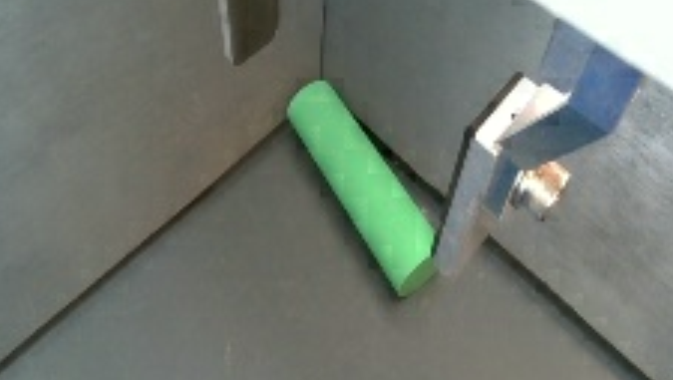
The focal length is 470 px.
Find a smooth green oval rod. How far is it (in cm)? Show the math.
Location: (396, 231)
Edge pixels: (342, 199), (390, 169)
Apparent size = sqrt((390 - 342)^2 + (199 - 169)^2) = 57 px
Real size ≈ 3.9 cm
Distance = focal length * real size / apparent size = 470 * 3.9 / 57 = 32.2 cm
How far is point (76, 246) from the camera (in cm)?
31.5
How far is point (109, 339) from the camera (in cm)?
31.0
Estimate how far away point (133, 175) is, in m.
0.33
